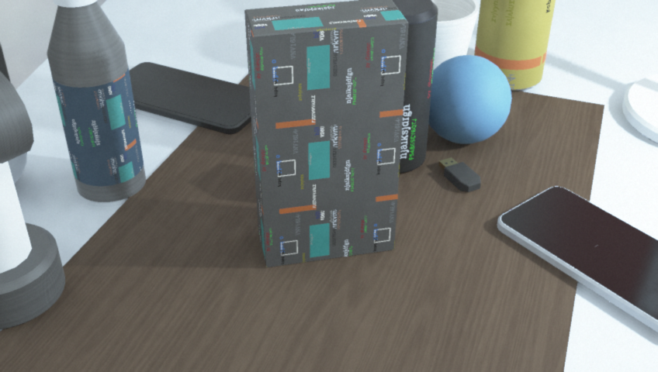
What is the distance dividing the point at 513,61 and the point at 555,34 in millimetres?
159

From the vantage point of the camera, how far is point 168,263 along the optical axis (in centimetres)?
54.2

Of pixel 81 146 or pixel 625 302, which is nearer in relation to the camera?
pixel 625 302

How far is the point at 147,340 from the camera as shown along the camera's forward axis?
0.484 metres

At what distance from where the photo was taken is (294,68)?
18.00 inches

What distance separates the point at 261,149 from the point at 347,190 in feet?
0.219

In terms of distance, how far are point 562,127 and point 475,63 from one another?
0.379ft

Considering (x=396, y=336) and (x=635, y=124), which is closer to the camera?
(x=396, y=336)

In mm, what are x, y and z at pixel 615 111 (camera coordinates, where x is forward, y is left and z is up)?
(715, -258, 67)

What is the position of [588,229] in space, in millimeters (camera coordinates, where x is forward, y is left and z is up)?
(560, -183, -31)

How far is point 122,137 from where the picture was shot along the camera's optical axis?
0.577 metres

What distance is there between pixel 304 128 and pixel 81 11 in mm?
176

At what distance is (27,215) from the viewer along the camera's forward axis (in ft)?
1.933

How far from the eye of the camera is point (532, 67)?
72.7 cm

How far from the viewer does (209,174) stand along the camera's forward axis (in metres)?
0.630

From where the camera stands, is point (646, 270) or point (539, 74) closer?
point (646, 270)

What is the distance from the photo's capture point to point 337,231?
0.533 metres
